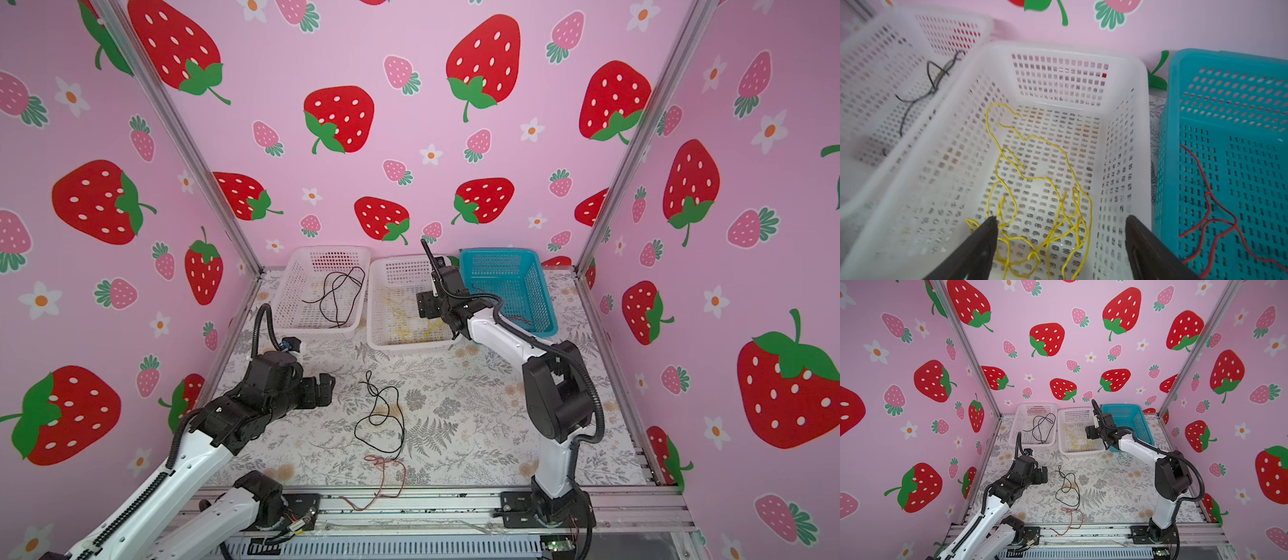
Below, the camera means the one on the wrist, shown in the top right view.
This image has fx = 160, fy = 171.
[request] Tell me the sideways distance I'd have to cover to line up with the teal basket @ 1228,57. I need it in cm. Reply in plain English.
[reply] Relative to the jaws, the side-to-side position of the teal basket @ 1228,57 is 22.9 cm right.
